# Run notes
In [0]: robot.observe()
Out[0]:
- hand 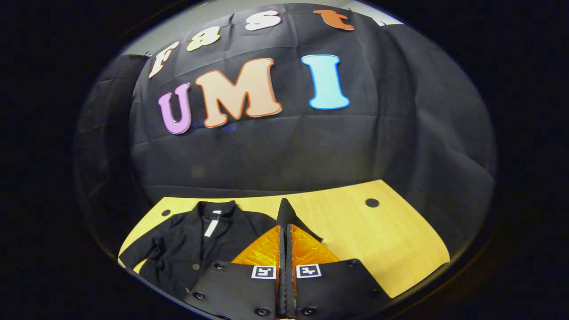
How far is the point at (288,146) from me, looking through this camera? ~59.2 cm
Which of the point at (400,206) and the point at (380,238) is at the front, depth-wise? The point at (380,238)
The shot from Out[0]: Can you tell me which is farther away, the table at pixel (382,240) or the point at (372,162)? The point at (372,162)
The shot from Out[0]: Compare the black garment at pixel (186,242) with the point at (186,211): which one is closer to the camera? The black garment at pixel (186,242)
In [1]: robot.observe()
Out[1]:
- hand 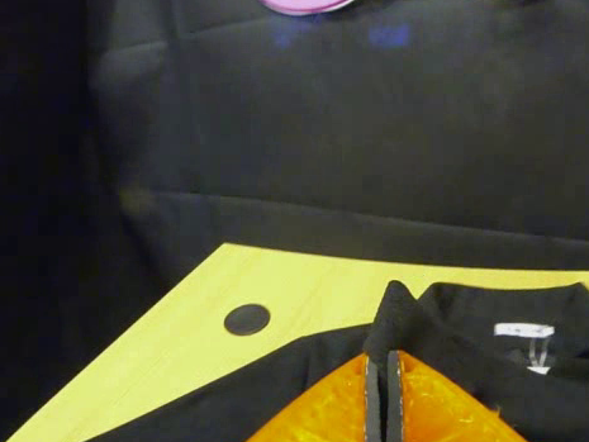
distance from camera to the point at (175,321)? ~44.0 cm
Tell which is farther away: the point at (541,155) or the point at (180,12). The point at (180,12)
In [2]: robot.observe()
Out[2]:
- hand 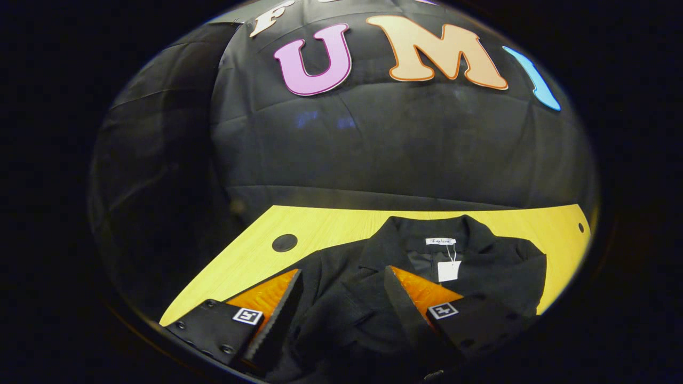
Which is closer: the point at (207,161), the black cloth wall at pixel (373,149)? The black cloth wall at pixel (373,149)
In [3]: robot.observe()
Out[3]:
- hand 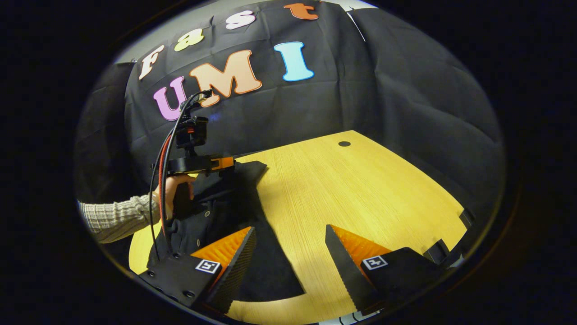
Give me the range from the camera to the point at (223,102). ~65.4 cm
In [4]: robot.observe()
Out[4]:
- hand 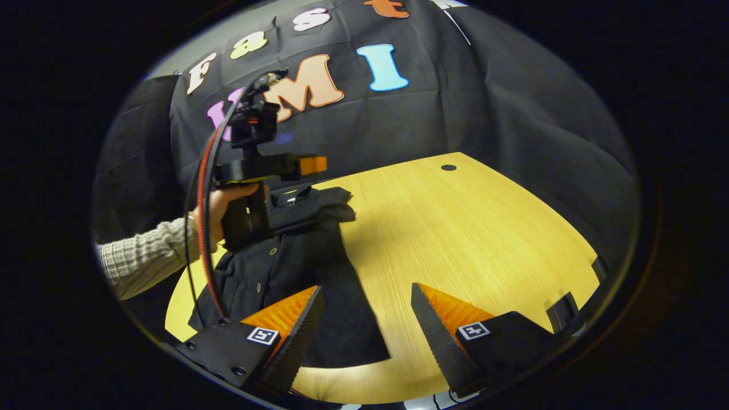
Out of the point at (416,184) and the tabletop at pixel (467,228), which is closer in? The tabletop at pixel (467,228)
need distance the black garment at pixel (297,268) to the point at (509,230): ~42.5 cm
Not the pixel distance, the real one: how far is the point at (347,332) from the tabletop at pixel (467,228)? ~29.7 cm
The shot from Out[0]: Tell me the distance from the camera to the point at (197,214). ~45.2 cm
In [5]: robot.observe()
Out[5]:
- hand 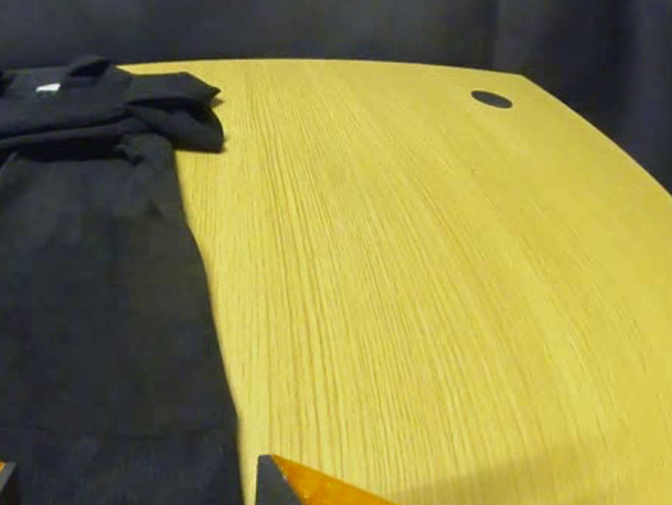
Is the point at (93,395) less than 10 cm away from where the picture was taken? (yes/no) No
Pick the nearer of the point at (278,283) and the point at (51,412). The point at (51,412)
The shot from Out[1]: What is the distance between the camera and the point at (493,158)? ~49.6 cm
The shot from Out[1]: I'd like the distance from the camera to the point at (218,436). ~27.4 cm
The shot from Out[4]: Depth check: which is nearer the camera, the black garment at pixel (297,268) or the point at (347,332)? The point at (347,332)
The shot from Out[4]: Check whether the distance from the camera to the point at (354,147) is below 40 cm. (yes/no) No
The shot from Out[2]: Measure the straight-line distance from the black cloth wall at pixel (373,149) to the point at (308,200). ~31.3 cm
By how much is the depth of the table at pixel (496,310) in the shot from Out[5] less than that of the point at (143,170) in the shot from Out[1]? 60.9 cm
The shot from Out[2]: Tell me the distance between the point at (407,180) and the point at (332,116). ~29.6 cm
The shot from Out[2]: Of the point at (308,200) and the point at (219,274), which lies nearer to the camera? The point at (219,274)
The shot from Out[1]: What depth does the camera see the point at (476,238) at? ~57.0 cm
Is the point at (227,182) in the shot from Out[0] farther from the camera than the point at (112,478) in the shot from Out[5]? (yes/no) Yes
